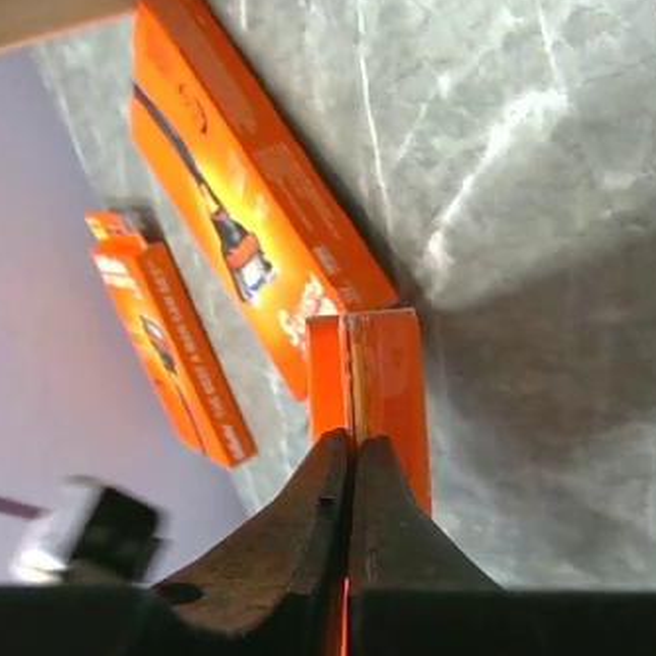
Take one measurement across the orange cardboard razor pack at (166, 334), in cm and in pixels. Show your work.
True size ≈ 19.9 cm
Endpoints: (113, 213), (225, 465)
Size in the image = √((225 - 113)² + (465 - 213)²) = 276 px
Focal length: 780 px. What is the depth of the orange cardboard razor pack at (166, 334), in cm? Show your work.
Depth = focal length × true size / size in the image = 780 × 19.9 / 276 = 56.2 cm
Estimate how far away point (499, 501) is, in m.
0.351
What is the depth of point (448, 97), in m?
0.253
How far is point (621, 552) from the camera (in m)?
0.298
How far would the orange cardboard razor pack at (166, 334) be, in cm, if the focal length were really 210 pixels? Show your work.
Depth = focal length × true size / size in the image = 210 × 19.9 / 276 = 15.1 cm
